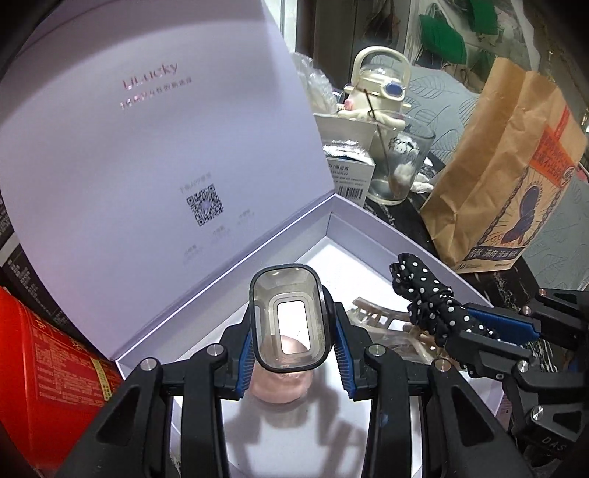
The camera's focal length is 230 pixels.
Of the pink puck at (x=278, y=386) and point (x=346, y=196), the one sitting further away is point (x=346, y=196).
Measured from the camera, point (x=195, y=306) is 13 cm away.
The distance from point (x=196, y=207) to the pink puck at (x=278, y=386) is 12 cm.
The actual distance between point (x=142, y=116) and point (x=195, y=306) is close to 12 cm.
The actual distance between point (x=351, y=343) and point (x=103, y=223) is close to 13 cm.
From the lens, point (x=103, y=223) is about 9 cm away.
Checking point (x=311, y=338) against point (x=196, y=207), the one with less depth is point (x=311, y=338).
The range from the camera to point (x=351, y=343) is 8 cm.
